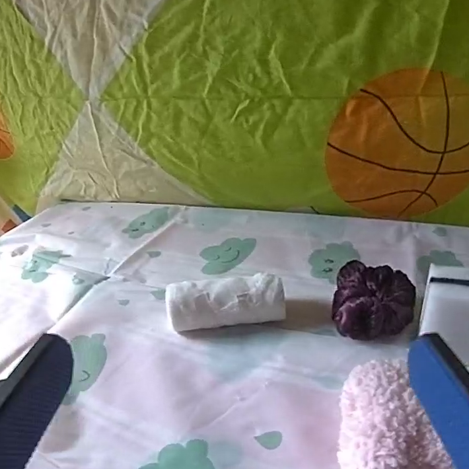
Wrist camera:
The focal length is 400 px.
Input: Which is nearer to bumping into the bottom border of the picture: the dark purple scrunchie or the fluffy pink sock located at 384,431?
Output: The fluffy pink sock
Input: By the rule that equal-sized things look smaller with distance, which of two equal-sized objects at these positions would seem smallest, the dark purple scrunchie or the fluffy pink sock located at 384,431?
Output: The dark purple scrunchie
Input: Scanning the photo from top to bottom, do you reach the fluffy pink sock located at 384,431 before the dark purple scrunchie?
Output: No
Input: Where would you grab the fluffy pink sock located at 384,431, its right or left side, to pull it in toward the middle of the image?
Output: Left
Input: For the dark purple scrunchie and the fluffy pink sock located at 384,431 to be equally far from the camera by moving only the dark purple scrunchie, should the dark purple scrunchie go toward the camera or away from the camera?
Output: Toward the camera
